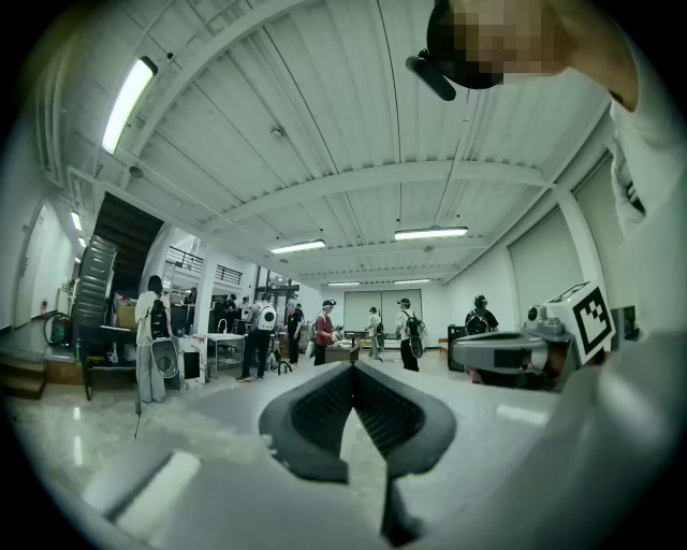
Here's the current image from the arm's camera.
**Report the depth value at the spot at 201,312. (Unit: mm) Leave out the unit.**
2307

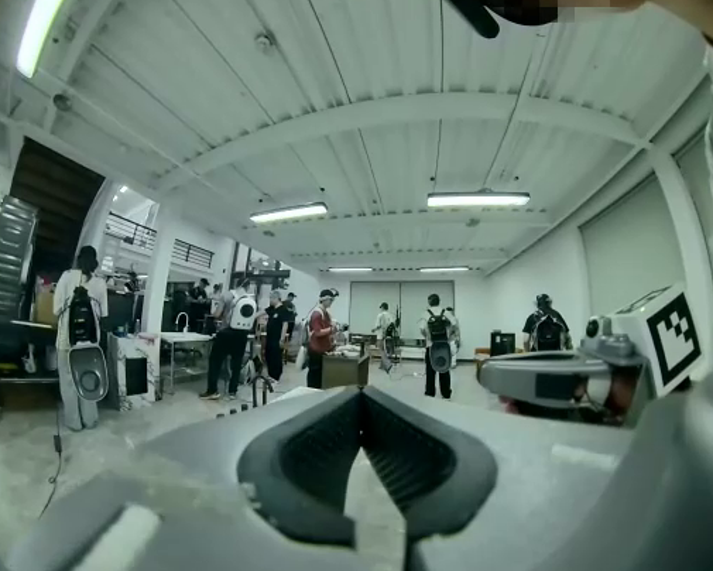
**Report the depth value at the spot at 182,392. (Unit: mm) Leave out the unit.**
2246

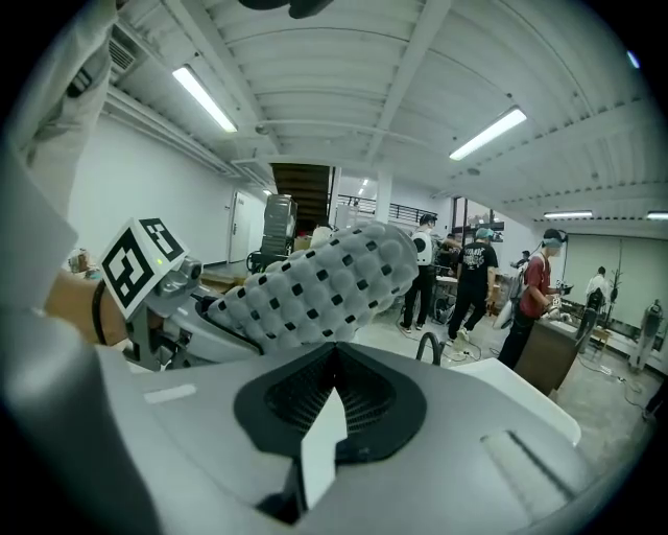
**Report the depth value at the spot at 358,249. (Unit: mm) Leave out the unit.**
146

